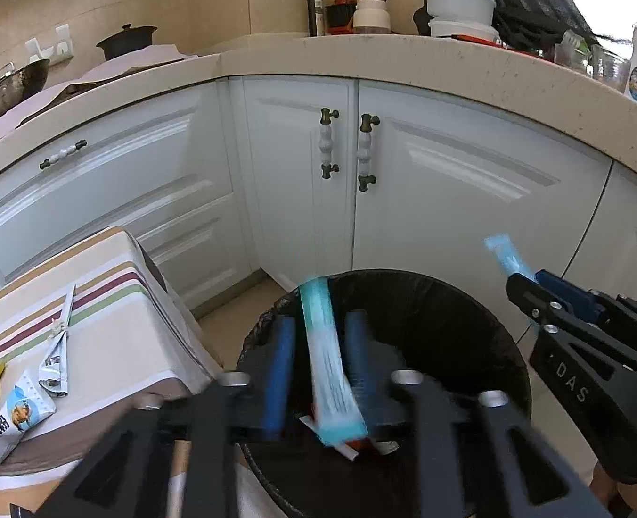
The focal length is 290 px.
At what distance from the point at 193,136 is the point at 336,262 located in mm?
450

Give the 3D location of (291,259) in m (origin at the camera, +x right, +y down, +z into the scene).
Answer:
(-0.072, 0.002, 0.764)

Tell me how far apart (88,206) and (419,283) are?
67.3 cm

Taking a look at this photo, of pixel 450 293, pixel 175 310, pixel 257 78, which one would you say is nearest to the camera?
pixel 450 293

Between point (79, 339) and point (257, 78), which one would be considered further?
point (257, 78)

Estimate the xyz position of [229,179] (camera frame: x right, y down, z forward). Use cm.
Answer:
(-24.0, -21.4, 73.5)

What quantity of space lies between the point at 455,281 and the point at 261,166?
1.621ft

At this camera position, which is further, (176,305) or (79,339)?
(176,305)

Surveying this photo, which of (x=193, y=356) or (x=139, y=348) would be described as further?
(x=193, y=356)

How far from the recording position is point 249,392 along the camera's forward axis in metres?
0.079

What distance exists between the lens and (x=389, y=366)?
0.089 meters

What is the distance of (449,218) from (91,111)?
0.677 meters

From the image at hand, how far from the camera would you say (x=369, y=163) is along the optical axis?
398 mm

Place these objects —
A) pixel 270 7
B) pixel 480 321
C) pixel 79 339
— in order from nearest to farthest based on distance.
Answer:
pixel 79 339 < pixel 480 321 < pixel 270 7

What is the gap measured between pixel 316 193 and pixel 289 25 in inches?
22.07

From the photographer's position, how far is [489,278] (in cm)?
34.3

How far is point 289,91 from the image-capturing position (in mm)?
454

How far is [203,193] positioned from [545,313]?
2.470ft

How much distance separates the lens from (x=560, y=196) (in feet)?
0.729

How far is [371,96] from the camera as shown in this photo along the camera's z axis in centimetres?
34.7

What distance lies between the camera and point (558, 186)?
21.9 centimetres

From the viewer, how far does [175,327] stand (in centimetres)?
29.1

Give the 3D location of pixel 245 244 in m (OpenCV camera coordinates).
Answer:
(-0.231, -0.045, 0.891)
